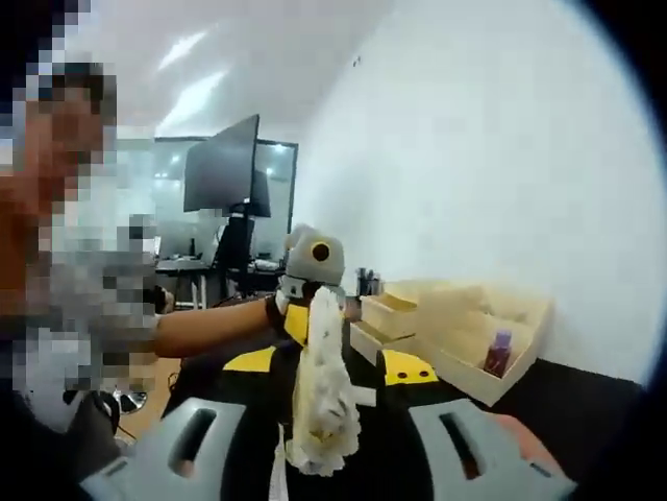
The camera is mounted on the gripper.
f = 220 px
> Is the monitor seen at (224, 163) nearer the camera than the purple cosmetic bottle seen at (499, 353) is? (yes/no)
no
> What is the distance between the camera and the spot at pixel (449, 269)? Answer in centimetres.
The spot at pixel (449, 269) sits about 59.4 cm away.
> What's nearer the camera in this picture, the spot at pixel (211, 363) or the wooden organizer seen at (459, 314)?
The spot at pixel (211, 363), I think.
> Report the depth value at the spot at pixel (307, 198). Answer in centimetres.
Roughly 212.5 cm.
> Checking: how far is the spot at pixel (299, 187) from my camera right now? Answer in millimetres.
Depth: 2517 mm.
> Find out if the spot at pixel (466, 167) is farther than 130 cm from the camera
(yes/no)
no
